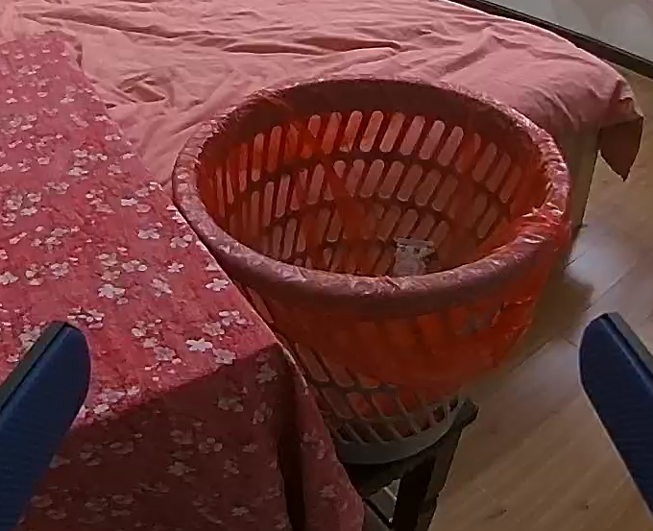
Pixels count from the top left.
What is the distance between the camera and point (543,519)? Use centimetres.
~84.1 centimetres
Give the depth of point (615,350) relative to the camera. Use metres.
~0.097 metres
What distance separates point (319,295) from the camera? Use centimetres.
~30.4 centimetres
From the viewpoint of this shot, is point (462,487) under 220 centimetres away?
yes
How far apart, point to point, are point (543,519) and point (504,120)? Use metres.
~0.699 metres
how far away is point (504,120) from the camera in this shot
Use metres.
~0.425 metres
